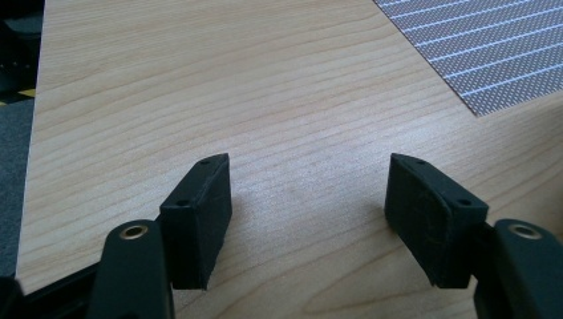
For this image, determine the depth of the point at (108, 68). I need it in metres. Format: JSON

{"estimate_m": 0.147}

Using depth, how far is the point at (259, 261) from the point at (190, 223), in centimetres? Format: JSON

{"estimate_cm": 4.1}

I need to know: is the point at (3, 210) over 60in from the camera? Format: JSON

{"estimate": false}

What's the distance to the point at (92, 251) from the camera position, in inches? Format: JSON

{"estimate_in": 4.0}

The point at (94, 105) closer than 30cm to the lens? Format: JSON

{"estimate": true}

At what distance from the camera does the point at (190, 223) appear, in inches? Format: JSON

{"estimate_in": 2.6}

